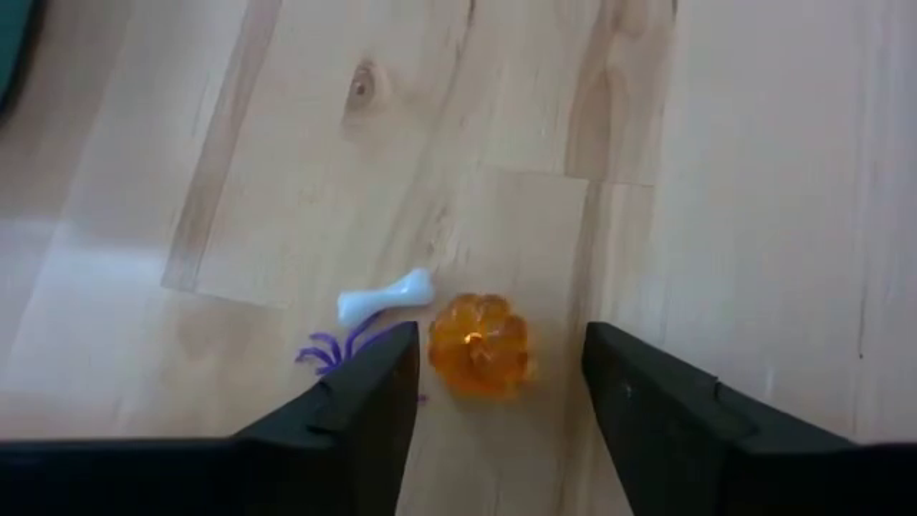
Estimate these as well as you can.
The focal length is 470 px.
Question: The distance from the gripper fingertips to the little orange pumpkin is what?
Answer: 0.012 meters

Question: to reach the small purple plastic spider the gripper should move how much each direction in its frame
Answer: left: 0.048 meters, down: 0.006 meters and forward: 0.006 meters

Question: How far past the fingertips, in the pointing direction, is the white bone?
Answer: 0.008 meters

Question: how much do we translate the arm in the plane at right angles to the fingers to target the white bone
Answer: left: 0.023 meters and up: 0.009 meters

